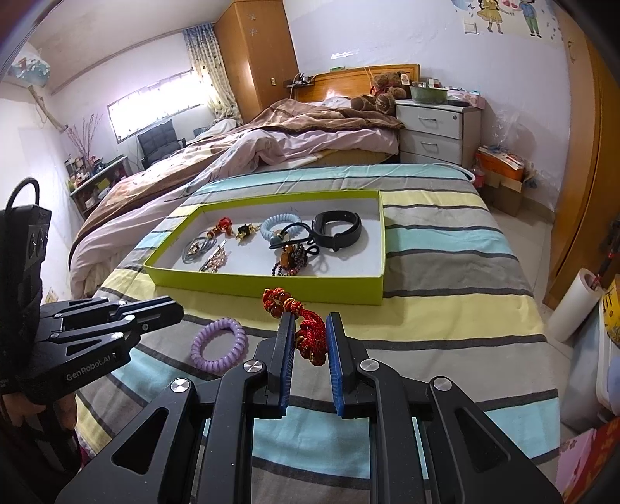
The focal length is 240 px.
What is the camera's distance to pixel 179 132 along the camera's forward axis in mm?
2269

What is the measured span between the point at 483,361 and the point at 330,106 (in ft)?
6.16

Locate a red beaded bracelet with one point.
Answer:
(305, 326)

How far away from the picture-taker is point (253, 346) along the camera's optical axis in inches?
7.16

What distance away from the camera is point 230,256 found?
0.28m

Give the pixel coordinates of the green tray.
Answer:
(267, 285)

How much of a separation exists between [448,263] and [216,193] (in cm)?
45.2

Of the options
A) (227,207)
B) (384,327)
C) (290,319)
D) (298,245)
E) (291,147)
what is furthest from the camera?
(291,147)

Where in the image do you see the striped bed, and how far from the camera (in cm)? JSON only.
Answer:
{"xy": [446, 248], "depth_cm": 22.0}

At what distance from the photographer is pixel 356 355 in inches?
3.32

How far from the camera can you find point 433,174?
0.36 m

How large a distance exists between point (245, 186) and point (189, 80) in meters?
2.88

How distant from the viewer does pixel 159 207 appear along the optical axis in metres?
0.65

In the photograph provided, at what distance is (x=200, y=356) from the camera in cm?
17.6

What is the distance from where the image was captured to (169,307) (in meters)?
0.16

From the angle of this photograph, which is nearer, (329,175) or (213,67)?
(329,175)

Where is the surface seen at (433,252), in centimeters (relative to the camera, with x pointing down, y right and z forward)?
(-0.8, 12.7, 22.0)

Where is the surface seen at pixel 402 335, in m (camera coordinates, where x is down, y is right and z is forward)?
(0.057, 0.071, 0.164)

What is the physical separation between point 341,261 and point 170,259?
23.2 centimetres

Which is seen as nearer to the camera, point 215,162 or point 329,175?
point 329,175
